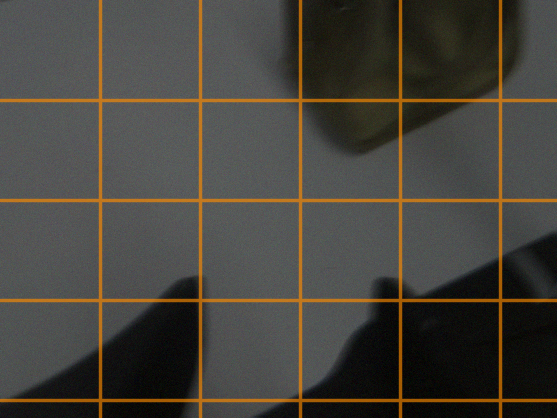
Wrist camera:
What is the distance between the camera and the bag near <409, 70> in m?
0.393m
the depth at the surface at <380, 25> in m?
0.333m
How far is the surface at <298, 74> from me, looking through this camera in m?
0.461m
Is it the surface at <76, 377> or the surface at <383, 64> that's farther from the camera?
the surface at <383, 64>
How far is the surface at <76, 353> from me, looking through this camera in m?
0.335m
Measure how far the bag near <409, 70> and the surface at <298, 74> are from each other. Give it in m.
0.121m
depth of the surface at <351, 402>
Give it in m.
0.310m
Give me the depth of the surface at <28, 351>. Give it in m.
0.336m
